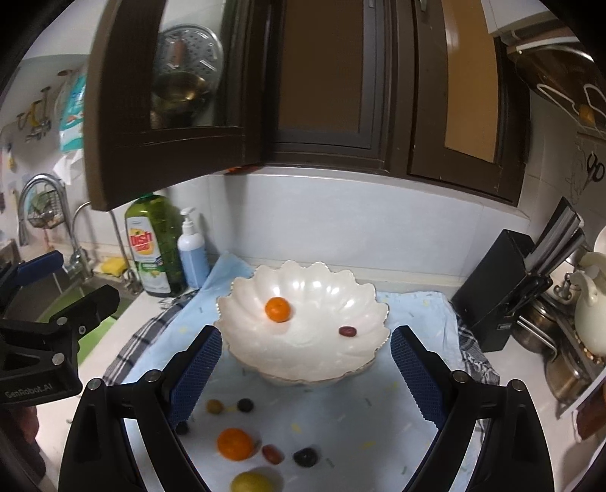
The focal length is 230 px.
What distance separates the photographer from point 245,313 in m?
0.415

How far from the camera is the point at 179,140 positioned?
24.3 cm

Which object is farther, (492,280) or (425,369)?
(492,280)

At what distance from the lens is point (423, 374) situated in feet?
0.244

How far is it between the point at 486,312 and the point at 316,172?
43.9 cm

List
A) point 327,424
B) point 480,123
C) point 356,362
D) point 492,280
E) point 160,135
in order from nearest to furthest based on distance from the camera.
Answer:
point 160,135, point 327,424, point 356,362, point 492,280, point 480,123

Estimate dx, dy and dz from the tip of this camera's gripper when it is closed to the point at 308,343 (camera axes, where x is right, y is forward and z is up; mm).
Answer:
(2, 253, -105)

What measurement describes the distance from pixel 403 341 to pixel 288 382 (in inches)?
8.06

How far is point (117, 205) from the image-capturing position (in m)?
0.183

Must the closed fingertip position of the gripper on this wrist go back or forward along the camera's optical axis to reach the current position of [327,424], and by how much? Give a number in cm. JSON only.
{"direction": "forward", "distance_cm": 12.8}

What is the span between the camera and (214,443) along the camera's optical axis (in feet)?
0.708

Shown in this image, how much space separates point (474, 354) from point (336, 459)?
32.5 centimetres

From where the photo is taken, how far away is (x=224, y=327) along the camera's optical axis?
1.112 ft

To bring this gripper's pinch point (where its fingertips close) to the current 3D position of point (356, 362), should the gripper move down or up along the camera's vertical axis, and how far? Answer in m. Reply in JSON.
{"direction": "down", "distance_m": 0.110}

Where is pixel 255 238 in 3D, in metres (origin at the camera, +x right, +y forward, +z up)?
(-0.110, 0.496, 0.047)

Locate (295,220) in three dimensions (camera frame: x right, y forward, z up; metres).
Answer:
(-0.021, 0.466, 0.080)

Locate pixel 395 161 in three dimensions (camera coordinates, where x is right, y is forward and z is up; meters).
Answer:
(0.191, 0.445, 0.212)

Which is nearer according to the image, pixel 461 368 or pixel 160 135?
pixel 160 135

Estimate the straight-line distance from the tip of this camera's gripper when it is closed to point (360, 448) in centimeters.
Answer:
23.5

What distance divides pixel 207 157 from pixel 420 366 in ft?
1.174

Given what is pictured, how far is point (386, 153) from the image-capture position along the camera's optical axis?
0.479 metres

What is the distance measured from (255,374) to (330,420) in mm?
135

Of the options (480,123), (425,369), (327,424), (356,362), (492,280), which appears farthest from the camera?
(480,123)

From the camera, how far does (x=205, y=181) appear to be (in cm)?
43.9

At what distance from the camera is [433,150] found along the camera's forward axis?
1.365ft

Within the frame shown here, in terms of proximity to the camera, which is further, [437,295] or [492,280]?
[437,295]

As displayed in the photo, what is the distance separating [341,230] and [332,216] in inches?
1.39
